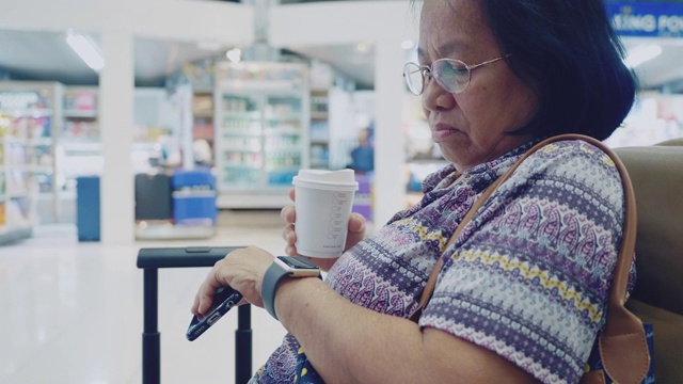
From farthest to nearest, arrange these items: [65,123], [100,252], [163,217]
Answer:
[65,123]
[163,217]
[100,252]

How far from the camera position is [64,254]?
643cm

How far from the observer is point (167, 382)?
8.38 feet

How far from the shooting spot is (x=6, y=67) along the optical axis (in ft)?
41.3

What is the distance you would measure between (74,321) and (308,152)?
6.94 metres

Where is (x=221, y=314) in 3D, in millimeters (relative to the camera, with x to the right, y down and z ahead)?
(-222, 226, 1006)

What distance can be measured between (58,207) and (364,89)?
7.62 metres

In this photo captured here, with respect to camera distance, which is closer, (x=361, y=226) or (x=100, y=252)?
(x=361, y=226)

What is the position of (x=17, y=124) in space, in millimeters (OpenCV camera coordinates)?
(-4763, -997, 8008)

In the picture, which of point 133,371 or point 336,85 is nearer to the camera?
point 133,371

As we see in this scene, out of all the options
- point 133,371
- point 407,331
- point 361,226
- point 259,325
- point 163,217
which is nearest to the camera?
point 407,331

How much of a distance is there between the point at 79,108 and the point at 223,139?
4216 millimetres

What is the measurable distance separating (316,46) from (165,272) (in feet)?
16.1

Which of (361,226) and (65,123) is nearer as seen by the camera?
(361,226)

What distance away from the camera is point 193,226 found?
8195 millimetres

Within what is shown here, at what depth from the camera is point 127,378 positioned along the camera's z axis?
8.50ft

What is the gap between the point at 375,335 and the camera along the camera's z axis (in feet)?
2.31

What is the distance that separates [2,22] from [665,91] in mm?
13506

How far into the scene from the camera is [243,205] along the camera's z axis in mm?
9734

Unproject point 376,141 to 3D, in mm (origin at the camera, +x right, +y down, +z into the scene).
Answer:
(511, -746, 8016)

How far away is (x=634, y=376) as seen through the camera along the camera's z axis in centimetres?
67

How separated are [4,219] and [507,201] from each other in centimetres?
816

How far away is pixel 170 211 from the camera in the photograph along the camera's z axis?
25.8ft
